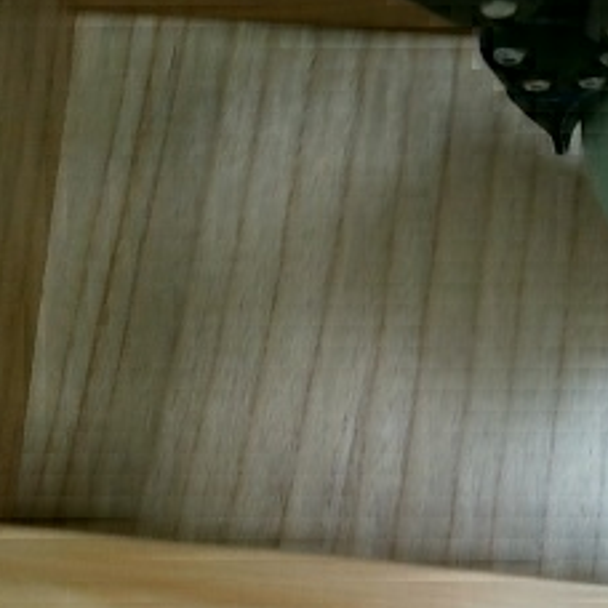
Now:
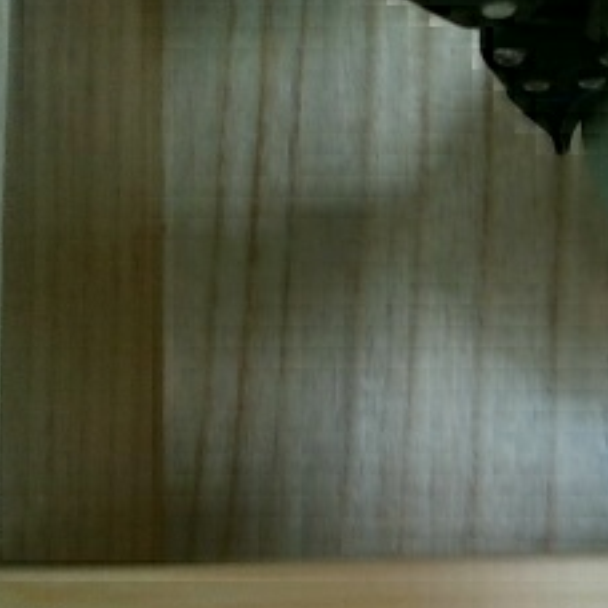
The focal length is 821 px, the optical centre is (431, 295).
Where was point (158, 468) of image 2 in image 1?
[14, 460]
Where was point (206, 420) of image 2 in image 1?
[53, 431]
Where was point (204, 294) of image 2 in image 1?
[64, 342]
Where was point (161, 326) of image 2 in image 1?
[31, 361]
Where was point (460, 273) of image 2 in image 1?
[246, 347]
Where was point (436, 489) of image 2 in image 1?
[206, 498]
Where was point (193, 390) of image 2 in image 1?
[47, 409]
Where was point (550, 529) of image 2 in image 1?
[280, 535]
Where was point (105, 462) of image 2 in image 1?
out of view
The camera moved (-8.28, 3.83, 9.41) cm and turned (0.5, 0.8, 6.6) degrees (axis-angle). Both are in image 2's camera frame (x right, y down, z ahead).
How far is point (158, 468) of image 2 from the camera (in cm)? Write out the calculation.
Match in image 1: (14, 460)
Lens distortion: small
Corrected for the turn = (14, 460) rotated by (-0.5, -0.8, -6.6) degrees = (21, 517)
Parallax in x = 21 - 158 = -137 px
Pixels from centre = 21 - 431 = -410 px
Depth = (focal length * move right - pixels from centre * move ahead) / parallax = (821 * (-8.28) - (-410) * 9.41) / (-137) = (-6797.88 - (-3858.1)) / (-137) = -2939.78 / (-137) = 21.5 cm
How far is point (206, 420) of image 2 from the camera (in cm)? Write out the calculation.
Match in image 1: (53, 431)
Lens distortion: small
Corrected for the turn = (53, 431) rotated by (-0.5, -0.8, -6.6) degrees = (57, 483)
Parallax in x = 57 - 206 = -149 px
Pixels from centre = 57 - 431 = -374 px
Depth = (focal length * move right - pixels from centre * move ahead) / parallax = (821 * (-8.28) - (-374) * 9.41) / (-149) = (-6797.88 - (-3519.34)) / (-149) = -3278.54 / (-149) = 22.0 cm
